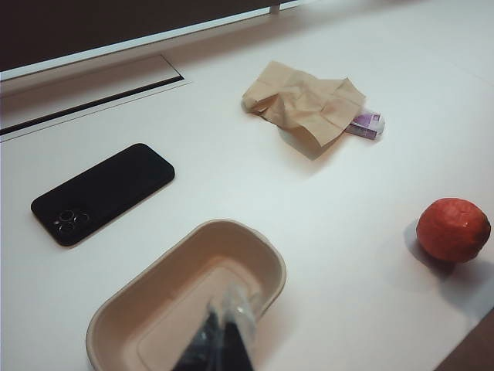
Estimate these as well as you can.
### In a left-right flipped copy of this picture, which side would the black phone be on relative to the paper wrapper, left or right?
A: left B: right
B: right

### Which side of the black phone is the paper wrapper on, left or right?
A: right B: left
A: right

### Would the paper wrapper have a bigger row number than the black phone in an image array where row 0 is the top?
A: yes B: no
B: no

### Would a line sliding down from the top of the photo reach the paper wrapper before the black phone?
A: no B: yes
B: yes

